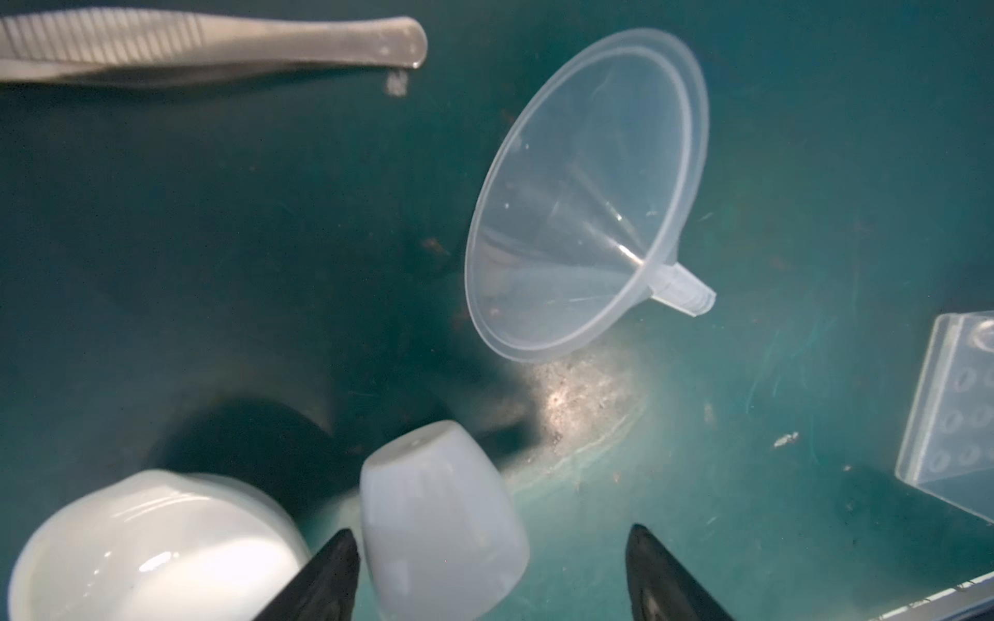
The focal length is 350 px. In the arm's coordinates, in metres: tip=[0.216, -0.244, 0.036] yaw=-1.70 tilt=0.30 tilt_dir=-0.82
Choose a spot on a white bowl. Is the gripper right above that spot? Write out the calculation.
White bowl: pixel (171, 546)
Going straight down, the gripper lands at: (470, 480)
Offset right in the picture ≈ -0.078 m
Offset up in the picture ≈ 0.007 m, after correcting for the viewing angle (in raw pixels, the point is below the landing spot)
Picture right, in the arm's axes = (cos(yaw), sin(yaw)) = (cos(-1.70), sin(-1.70)) = (-0.129, -0.992)
Picture up, in the arm's axes = (-sin(yaw), cos(yaw)) = (0.992, -0.129)
Move = offset right * picture right + offset up * picture up = -0.078 * (-0.129, -0.992) + 0.007 * (0.992, -0.129) = (0.017, 0.076) m
Goal = tip + move = (0.216, -0.244) + (0.017, 0.076) = (0.233, -0.168) m
Length of the move = sqrt(0.017^2 + 0.076^2) = 0.078 m
Lined up (within 0.02 m)? 0.078 >= 0.02, so no
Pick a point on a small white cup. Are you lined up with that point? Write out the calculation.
Small white cup: pixel (443, 529)
Going straight down, the gripper lands at: (470, 480)
Offset right in the picture ≈ -0.011 m
Offset up in the picture ≈ 0.010 m, after correcting for the viewing angle (in raw pixels, the point is below the landing spot)
Picture right, in the arm's axes = (cos(yaw), sin(yaw)) = (cos(-1.70), sin(-1.70)) = (-0.129, -0.992)
Picture up, in the arm's axes = (-sin(yaw), cos(yaw)) = (0.992, -0.129)
Move = offset right * picture right + offset up * picture up = -0.011 * (-0.129, -0.992) + 0.010 * (0.992, -0.129) = (0.011, 0.010) m
Goal = tip + move = (0.216, -0.244) + (0.011, 0.010) = (0.227, -0.234) m
Length of the move = sqrt(0.011^2 + 0.010^2) = 0.015 m
Lined up (within 0.02 m)? 0.015 < 0.02, so yes
